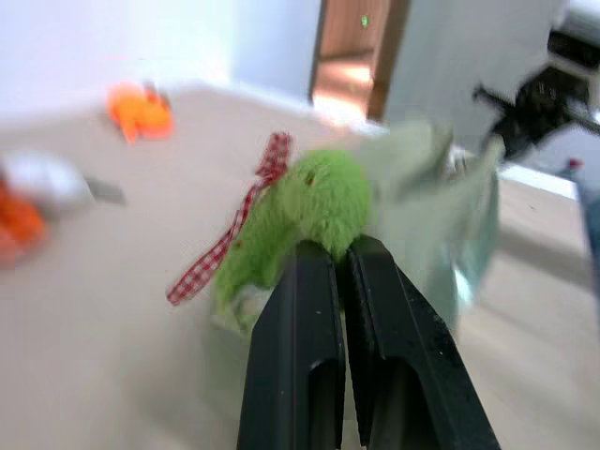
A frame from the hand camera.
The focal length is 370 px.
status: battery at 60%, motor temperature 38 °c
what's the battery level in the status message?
60%

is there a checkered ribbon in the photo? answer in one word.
yes

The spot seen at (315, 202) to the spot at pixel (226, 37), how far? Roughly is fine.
The Euclidean distance from the spot seen at (315, 202) to the spot at pixel (226, 37) measures 887 mm.

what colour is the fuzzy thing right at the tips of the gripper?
bright green

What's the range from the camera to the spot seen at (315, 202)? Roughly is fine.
By my estimate, the spot seen at (315, 202) is 92 mm from the camera.

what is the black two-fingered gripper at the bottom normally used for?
grabbing and holding things

